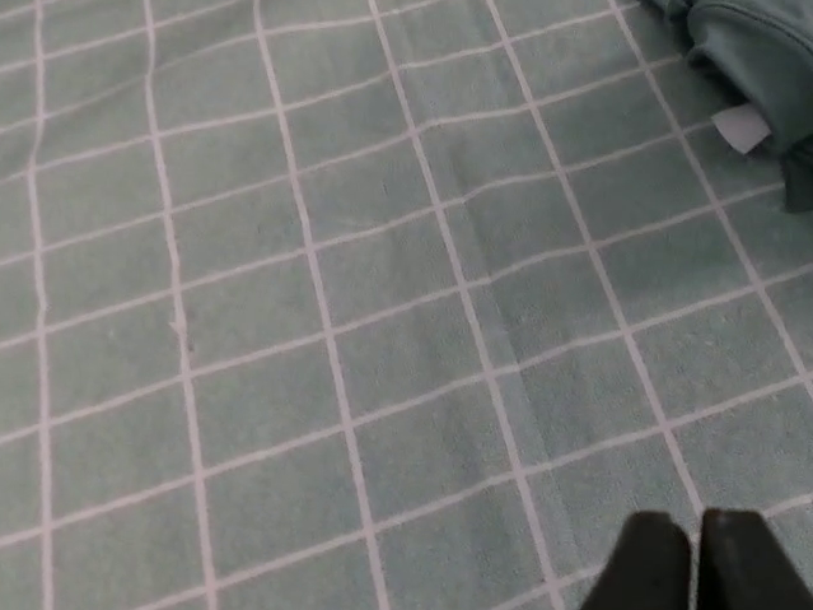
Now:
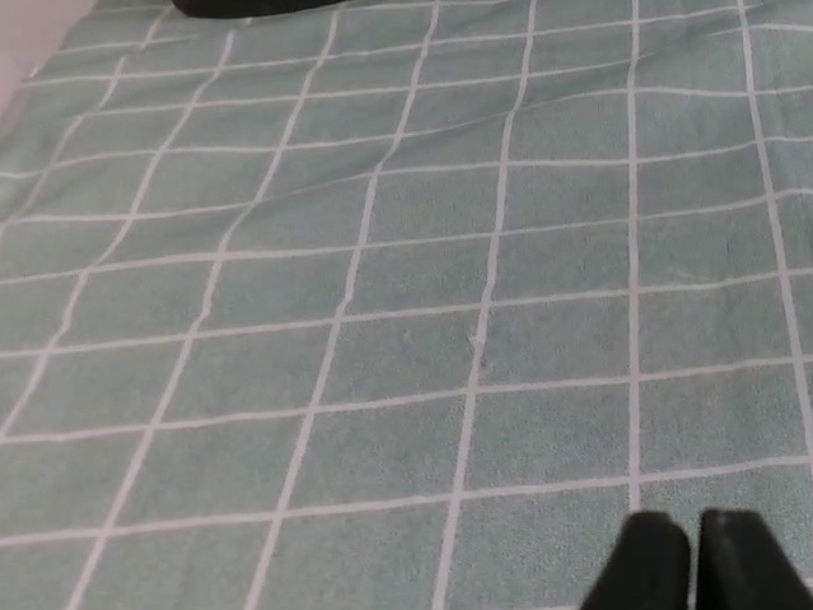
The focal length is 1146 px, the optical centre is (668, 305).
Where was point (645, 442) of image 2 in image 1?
[350, 390]
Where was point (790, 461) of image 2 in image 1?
[471, 380]
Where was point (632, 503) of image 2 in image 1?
[350, 446]
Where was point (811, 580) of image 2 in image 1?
[500, 476]
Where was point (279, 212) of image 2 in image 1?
out of view
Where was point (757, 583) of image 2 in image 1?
on the gripper
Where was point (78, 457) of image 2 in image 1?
out of view
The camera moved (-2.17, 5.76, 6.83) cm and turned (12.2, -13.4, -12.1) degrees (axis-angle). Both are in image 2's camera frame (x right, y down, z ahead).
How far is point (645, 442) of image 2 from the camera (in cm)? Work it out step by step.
In image 1: (350, 390)
Lens distortion: small
Corrected for the turn = (350, 390) rotated by (-12.2, 13.4, 12.1) degrees = (583, 593)
Disparity in y = 593 - 442 = 151 px
Pixels from centre = 593 - 305 = 288 px
Depth = (focal length * move down - pixels from centre * move ahead) / disparity = (1146 * 5.76 - 288 * 6.83) / 151 = (6600.96 - 1967.04) / 151 = 4633.92 / 151 = 30.7 cm
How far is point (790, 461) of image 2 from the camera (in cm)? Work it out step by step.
In image 1: (471, 380)
Lens distortion: small
Corrected for the turn = (471, 380) rotated by (-12.2, 13.4, 12.1) degrees = (700, 613)
Disparity in y = 613 - 461 = 152 px
Pixels from centre = 613 - 305 = 308 px
Depth = (focal length * move down - pixels from centre * move ahead) / disparity = (1146 * 5.76 - 308 * 6.83) / 152 = (6600.96 - 2103.64) / 152 = 4497.32 / 152 = 29.6 cm
